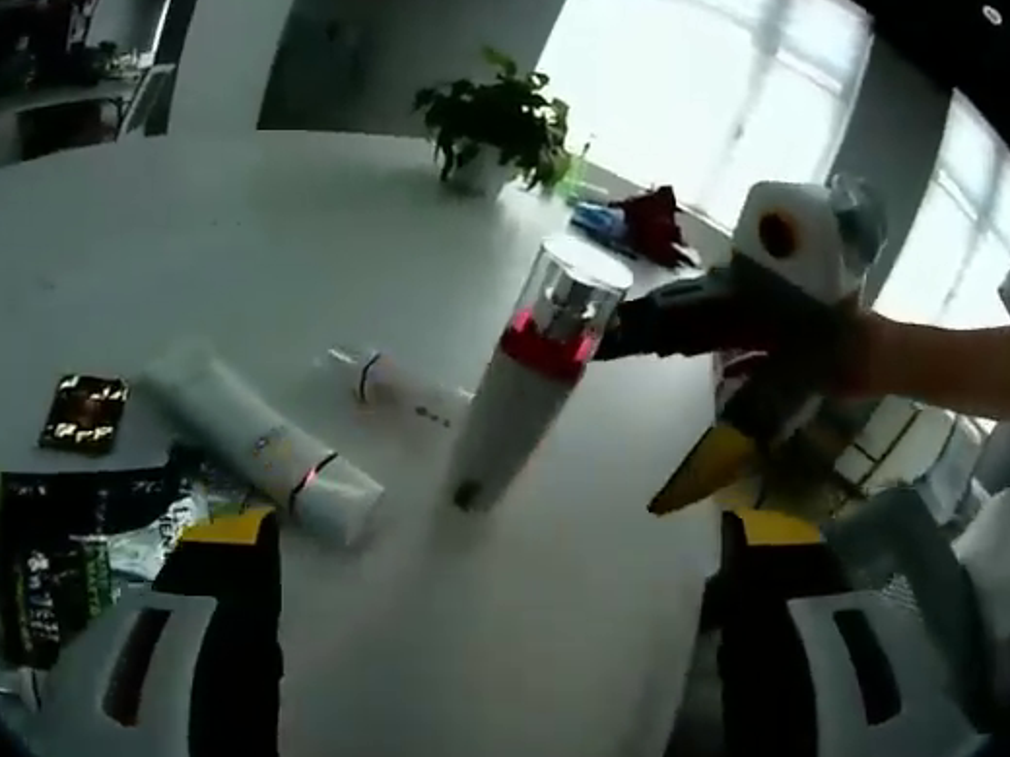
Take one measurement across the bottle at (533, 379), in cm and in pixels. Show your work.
Actual span ~ 3.7 cm
Opposite edges: (491, 359), (568, 397)
Span in the image = sqrt((568 - 491)**2 + (397 - 359)**2) = 86 px
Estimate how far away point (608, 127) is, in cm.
212.3
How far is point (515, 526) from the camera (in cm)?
23.7
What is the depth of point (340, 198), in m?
0.605
